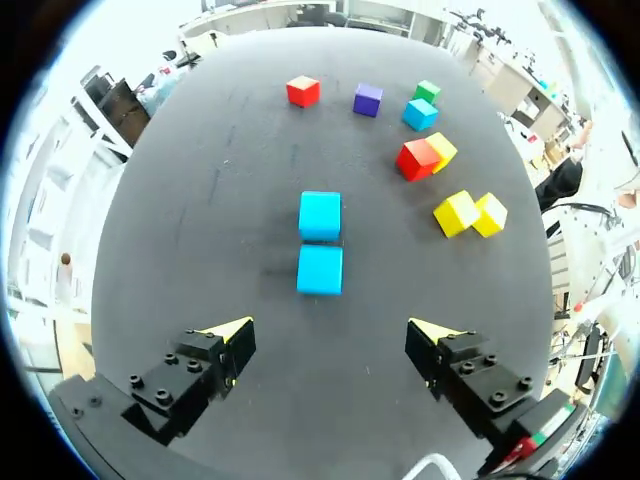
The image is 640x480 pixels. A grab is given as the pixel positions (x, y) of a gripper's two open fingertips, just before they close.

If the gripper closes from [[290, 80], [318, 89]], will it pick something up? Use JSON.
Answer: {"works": false, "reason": "slips"}

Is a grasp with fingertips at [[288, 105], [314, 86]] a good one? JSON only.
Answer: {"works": true}

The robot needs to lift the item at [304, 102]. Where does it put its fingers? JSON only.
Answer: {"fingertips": [[285, 110], [321, 85]]}

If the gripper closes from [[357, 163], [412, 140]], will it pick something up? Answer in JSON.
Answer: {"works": false, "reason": "slips"}

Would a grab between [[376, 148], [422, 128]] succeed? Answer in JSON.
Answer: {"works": false, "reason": "misses"}

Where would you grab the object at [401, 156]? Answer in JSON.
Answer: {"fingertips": [[394, 143], [449, 179]]}

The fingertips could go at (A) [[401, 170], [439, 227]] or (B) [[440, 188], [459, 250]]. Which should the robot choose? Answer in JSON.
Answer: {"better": "B", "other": "finger_hits_object"}

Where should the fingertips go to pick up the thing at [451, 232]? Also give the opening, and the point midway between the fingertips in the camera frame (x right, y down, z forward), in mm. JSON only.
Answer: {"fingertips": [[439, 191], [467, 243]], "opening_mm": 62, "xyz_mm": [126, -28, 186]}

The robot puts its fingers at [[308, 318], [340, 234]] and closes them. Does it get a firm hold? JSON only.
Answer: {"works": false, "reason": "blocked"}

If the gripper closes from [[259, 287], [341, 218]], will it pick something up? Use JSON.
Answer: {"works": false, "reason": "slips"}

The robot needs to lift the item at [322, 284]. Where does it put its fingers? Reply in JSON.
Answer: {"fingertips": [[287, 270], [353, 274]]}

